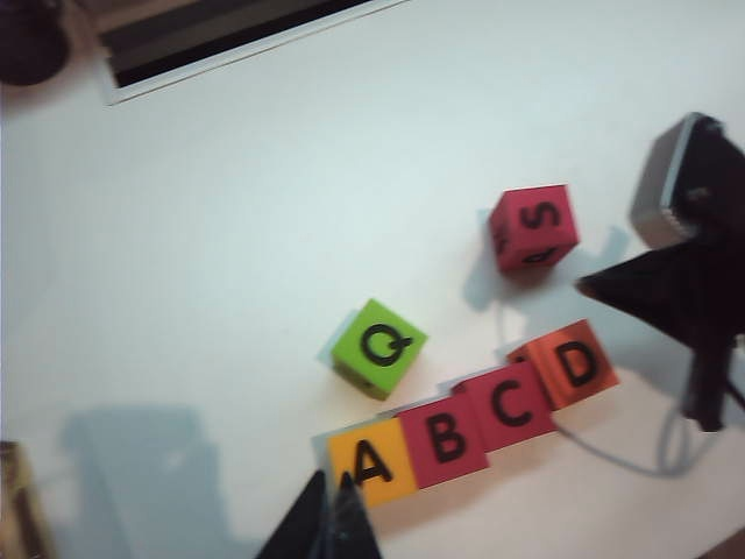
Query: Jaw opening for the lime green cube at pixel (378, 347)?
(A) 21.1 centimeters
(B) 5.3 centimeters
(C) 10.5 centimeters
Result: (B) 5.3 centimeters
